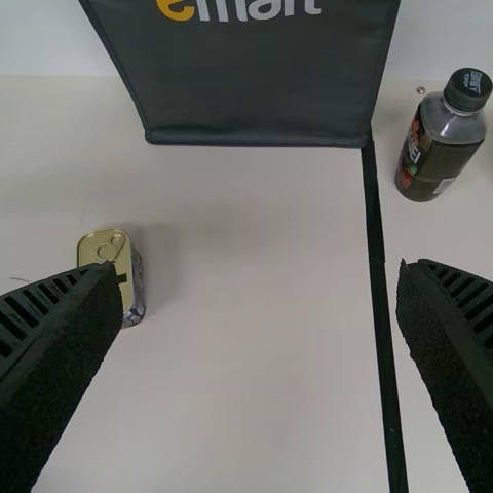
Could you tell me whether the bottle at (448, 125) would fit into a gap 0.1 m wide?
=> Yes.
